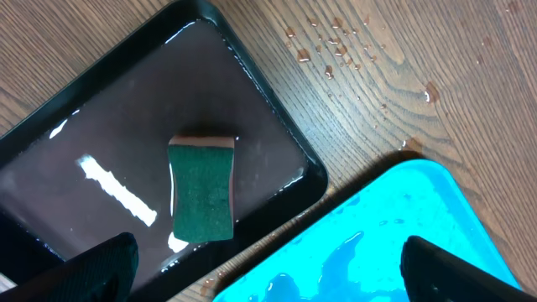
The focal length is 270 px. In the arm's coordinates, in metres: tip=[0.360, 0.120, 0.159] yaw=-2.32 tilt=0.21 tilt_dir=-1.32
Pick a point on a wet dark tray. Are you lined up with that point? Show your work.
Wet dark tray: at (176, 83)
Spot straight below the gripper: (247, 139)
Error right in the image ≈ -0.060 m
Error up in the image ≈ 0.050 m
Image right, in the arm's axes = (cos(yaw), sin(yaw)) = (cos(-2.32), sin(-2.32)) = (-0.681, -0.732)
Image up, in the arm's axes = (-sin(yaw), cos(yaw)) = (0.732, -0.681)
Move = error right × image right + error up × image up = -0.060 × (-0.681, -0.732) + 0.050 × (0.732, -0.681) = (0.077, 0.010) m
New position = tip + move = (0.360, 0.120) + (0.077, 0.010) = (0.437, 0.130) m
Length of the move = √(0.077² + 0.010²) = 0.078 m
Lined up (within 0.02 m)? 0.078 ≥ 0.02, so no
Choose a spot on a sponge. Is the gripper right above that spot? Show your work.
Sponge: at (200, 155)
Spot straight below the gripper: (247, 139)
Error right in the image ≈ -0.040 m
Error up in the image ≈ -0.006 m
Image right, in the arm's axes = (cos(yaw), sin(yaw)) = (cos(-2.32), sin(-2.32)) = (-0.681, -0.732)
Image up, in the arm's axes = (-sin(yaw), cos(yaw)) = (0.732, -0.681)
Move = error right × image right + error up × image up = -0.040 × (-0.681, -0.732) + (-0.006) × (0.732, -0.681) = (0.023, 0.033) m
New position = tip + move = (0.360, 0.120) + (0.023, 0.033) = (0.383, 0.153) m
Length of the move = √(0.023² + 0.033²) = 0.040 m
Lined up (within 0.02 m)? 0.040 ≥ 0.02, so no
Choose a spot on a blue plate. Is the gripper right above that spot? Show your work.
Blue plate: at (336, 264)
Spot straight below the gripper: (247, 139)
Error right in the image ≈ 0.097 m
Error up in the image ≈ -0.146 m
Image right, in the arm's axes = (cos(yaw), sin(yaw)) = (cos(-2.32), sin(-2.32)) = (-0.681, -0.732)
Image up, in the arm's axes = (-sin(yaw), cos(yaw)) = (0.732, -0.681)
Move = error right × image right + error up × image up = 0.097 × (-0.681, -0.732) + (-0.146) × (0.732, -0.681) = (-0.173, 0.028) m
New position = tip + move = (0.360, 0.120) + (-0.173, 0.028) = (0.187, 0.148) m
Length of the move = √((-0.173)² + 0.028²) = 0.175 m
Lined up (within 0.02 m)? 0.175 ≥ 0.02, so no
